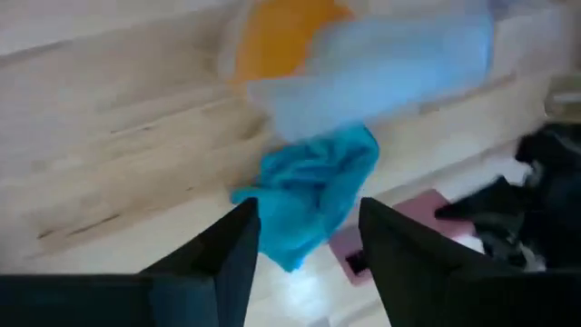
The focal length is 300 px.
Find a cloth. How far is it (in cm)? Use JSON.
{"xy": [312, 193], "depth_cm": 35.6}
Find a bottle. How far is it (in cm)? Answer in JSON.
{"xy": [290, 36], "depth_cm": 31.6}
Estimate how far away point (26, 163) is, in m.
0.27
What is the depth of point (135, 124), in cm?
29.6
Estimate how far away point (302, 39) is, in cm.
32.2
